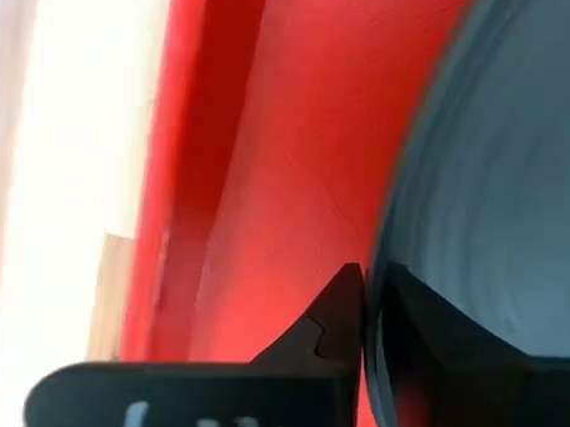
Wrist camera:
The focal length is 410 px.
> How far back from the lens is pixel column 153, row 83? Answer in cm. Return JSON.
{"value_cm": 12.2}
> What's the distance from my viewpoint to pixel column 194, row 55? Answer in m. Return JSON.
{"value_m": 0.108}
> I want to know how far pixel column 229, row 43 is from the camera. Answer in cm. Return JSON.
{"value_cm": 10.9}
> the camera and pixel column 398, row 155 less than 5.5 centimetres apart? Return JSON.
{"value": false}
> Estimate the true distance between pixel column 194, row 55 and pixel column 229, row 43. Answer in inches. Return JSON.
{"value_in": 0.4}
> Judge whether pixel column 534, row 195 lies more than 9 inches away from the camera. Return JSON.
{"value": false}
